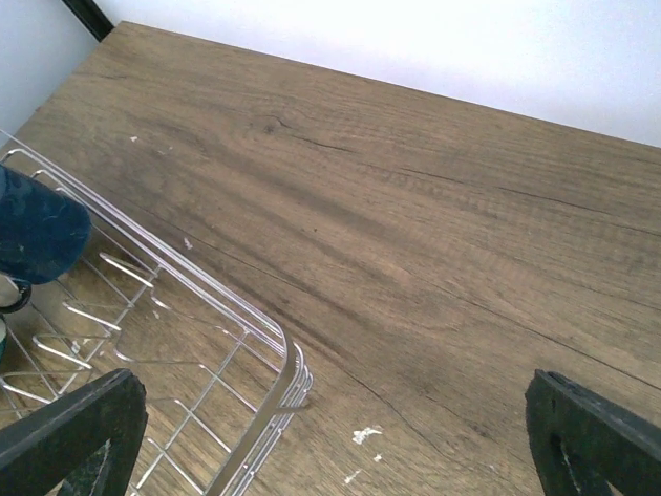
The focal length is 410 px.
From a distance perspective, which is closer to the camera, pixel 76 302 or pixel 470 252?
pixel 470 252

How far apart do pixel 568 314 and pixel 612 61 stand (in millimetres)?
171

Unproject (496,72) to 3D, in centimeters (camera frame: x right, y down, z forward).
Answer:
(13.4, -14.1, 32.8)

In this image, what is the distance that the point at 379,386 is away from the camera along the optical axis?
0.285m

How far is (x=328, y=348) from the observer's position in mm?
306

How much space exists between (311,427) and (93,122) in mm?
471

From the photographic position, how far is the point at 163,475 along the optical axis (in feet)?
0.982

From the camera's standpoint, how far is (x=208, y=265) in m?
0.371

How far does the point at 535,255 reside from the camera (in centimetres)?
29.3

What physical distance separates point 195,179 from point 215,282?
0.423 ft

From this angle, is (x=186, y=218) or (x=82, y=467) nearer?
(x=82, y=467)

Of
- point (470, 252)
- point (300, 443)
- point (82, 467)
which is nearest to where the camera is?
point (82, 467)

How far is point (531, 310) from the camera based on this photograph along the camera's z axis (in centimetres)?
27.8

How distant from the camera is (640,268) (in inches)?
10.62

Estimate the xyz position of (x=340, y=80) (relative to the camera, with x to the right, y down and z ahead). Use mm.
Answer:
(10, -176, 427)

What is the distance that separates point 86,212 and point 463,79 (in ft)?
1.226

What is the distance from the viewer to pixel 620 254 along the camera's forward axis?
0.910 ft
